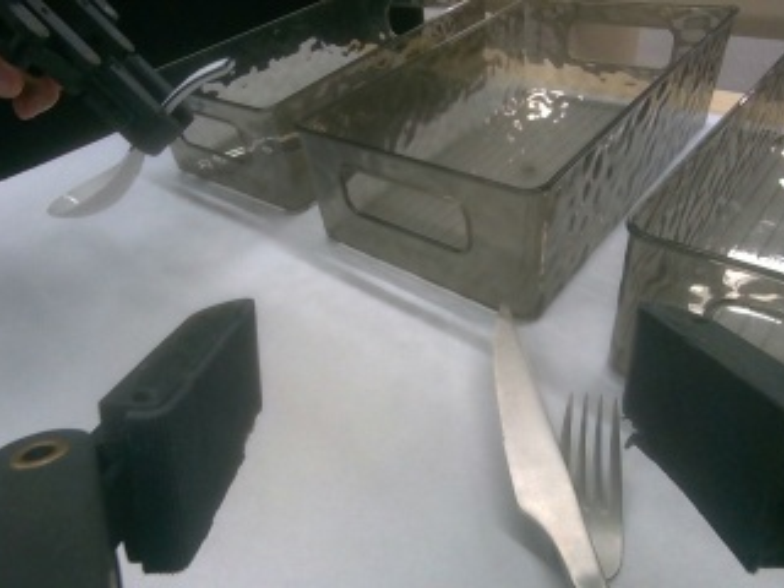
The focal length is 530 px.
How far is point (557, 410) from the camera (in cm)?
22.6
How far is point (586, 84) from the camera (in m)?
0.439
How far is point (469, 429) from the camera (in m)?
0.224
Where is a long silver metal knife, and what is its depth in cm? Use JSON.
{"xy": [545, 491], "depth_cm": 18.6}
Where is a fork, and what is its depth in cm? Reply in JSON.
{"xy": [591, 444], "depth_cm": 21.2}
